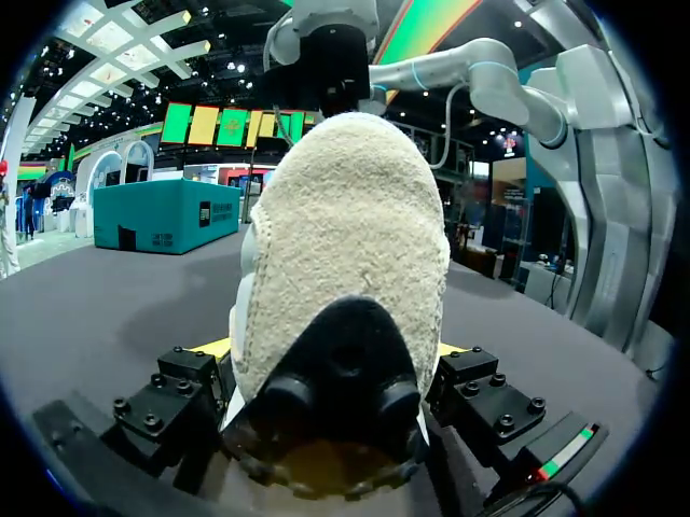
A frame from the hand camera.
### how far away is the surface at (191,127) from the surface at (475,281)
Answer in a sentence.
The distance from the surface at (475,281) to the surface at (191,127) is 605.6cm.

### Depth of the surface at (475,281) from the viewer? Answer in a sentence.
From the viewpoint of this photo, the surface at (475,281) is 38.0cm away.

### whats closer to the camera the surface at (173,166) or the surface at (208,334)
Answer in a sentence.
Of the two, the surface at (173,166) and the surface at (208,334), the one nearest the camera is the surface at (208,334).

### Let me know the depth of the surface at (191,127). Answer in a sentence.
From the viewpoint of this photo, the surface at (191,127) is 392.9cm away.

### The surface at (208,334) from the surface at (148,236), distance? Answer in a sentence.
The segment joining the surface at (208,334) and the surface at (148,236) has a length of 33.6cm.

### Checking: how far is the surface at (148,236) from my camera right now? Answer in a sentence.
The camera sees the surface at (148,236) at a depth of 32.6cm.

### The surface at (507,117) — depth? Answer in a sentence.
The depth of the surface at (507,117) is 32.5cm.

